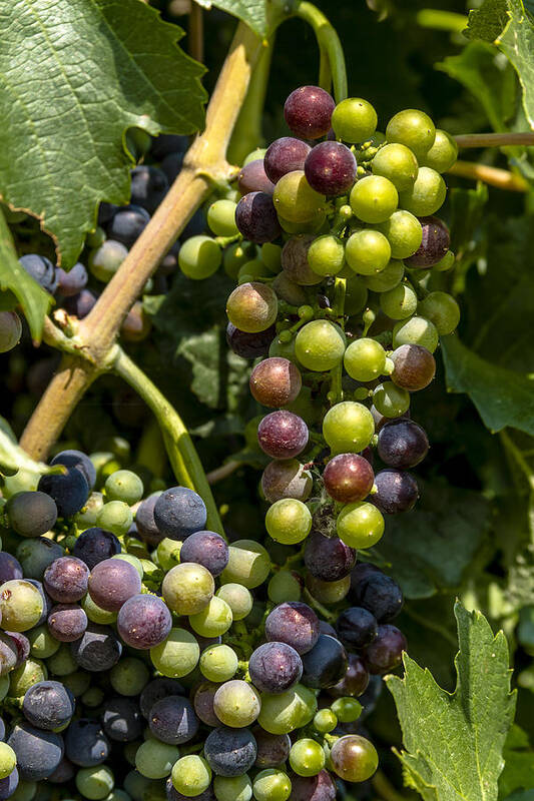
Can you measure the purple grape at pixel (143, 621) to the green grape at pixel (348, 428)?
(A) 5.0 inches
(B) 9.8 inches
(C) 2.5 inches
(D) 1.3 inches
(C)
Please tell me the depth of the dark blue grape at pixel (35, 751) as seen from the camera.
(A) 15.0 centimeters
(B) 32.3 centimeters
(B)
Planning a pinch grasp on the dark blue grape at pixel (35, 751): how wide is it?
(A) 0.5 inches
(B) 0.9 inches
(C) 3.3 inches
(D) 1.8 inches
(A)
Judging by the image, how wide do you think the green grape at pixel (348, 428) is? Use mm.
12 millimeters.
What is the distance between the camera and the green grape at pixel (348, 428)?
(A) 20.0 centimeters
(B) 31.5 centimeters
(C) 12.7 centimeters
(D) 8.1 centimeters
(B)
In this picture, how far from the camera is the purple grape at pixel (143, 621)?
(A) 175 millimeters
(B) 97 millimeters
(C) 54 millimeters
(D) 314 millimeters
(D)
